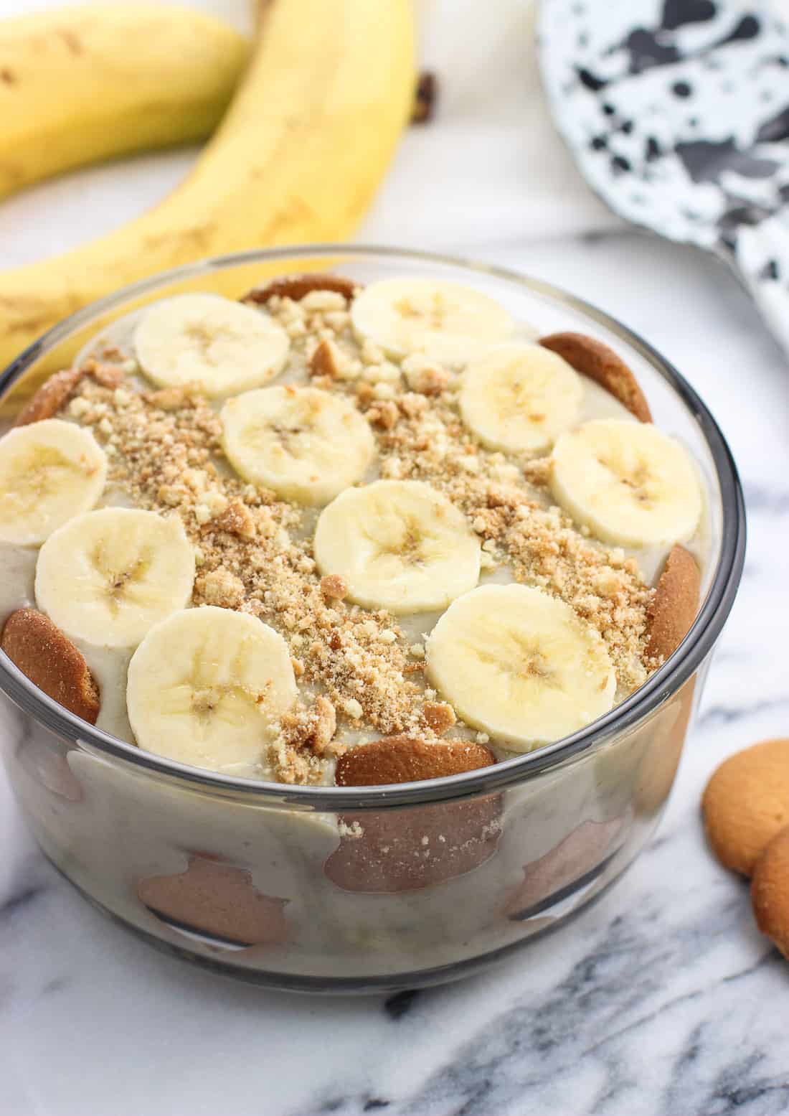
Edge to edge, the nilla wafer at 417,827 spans 1.3 inches.
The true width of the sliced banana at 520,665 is 1.3 inches.
